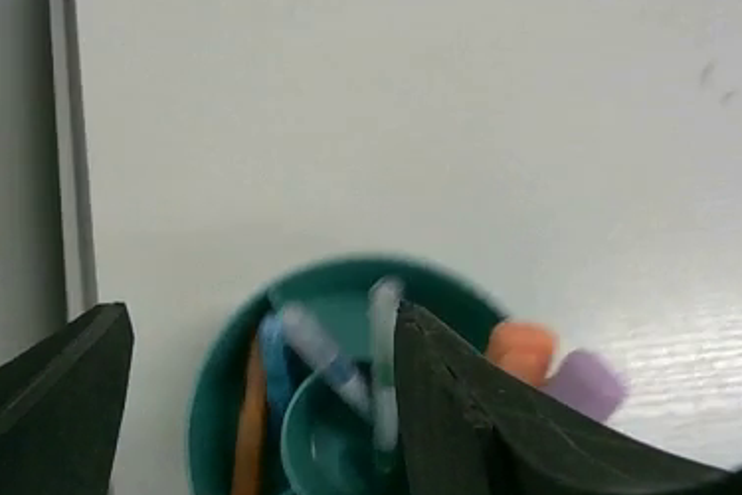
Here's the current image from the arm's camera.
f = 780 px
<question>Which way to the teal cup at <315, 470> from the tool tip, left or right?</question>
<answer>Right</answer>
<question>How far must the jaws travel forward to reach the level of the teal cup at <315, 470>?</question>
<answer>3.6 cm</answer>
